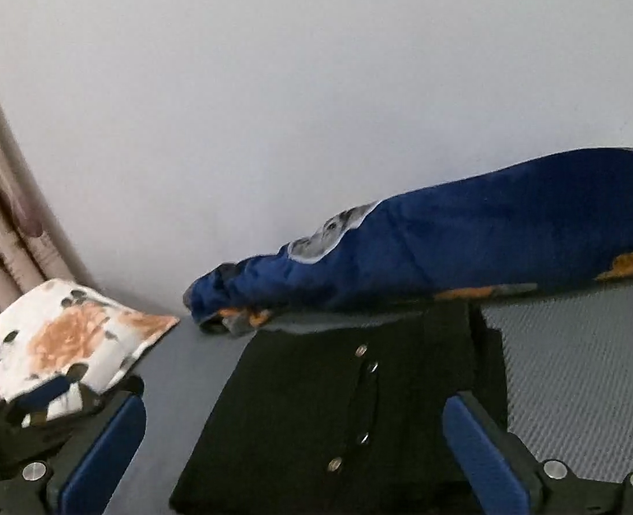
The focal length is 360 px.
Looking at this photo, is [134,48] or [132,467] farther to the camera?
[134,48]

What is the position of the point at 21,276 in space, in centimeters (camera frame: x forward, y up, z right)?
(68.6, -3.1, -76.1)

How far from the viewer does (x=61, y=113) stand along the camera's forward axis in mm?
589

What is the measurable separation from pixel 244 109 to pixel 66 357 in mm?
522

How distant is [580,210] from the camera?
302 millimetres

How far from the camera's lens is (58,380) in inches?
9.84

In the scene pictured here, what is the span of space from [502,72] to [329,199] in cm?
30.7

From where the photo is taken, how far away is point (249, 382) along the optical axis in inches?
14.14

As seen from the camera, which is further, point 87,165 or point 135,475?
point 87,165

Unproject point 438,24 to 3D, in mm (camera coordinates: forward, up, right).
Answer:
(337, 278, 147)

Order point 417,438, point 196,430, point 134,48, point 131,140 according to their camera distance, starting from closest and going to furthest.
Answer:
1. point 417,438
2. point 196,430
3. point 134,48
4. point 131,140

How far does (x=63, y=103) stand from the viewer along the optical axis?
573mm

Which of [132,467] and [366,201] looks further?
[366,201]

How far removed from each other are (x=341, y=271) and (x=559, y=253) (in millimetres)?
258

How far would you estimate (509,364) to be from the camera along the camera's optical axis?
0.28 meters

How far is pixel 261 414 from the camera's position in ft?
1.03

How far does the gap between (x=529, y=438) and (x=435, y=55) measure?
0.41m

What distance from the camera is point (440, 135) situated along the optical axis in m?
0.42

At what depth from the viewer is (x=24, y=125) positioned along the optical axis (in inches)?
25.20

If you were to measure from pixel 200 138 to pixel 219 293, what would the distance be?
0.26 metres

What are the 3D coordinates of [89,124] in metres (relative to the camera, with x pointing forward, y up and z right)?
(0.588, 0.287, -0.460)

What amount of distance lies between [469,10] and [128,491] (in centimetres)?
67.1

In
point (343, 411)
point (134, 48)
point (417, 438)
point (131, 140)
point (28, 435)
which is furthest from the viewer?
point (131, 140)
